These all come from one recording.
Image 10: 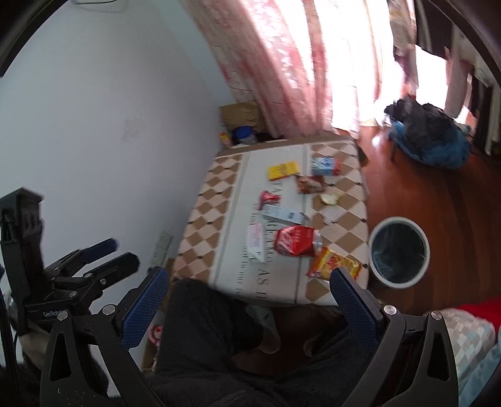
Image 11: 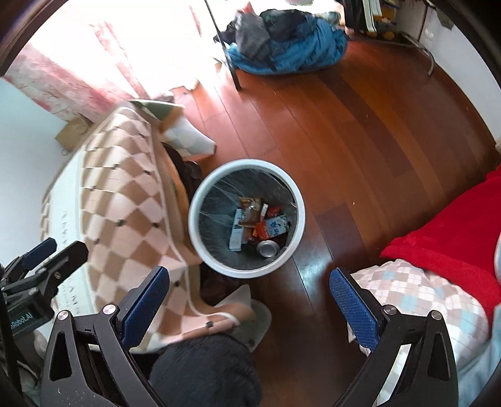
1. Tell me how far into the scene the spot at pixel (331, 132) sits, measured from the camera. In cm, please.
68.2 cm.
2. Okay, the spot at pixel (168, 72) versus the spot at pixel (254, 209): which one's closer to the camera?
The spot at pixel (254, 209).
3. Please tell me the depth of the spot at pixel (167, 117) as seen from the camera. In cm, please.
52.5 cm.
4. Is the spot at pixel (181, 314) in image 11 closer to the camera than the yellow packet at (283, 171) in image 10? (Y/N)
Y.
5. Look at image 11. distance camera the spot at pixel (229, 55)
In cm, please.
69.8 cm.
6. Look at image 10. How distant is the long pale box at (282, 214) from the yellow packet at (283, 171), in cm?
18.2 cm.
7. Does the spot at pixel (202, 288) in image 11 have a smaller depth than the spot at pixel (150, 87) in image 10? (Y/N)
Y.
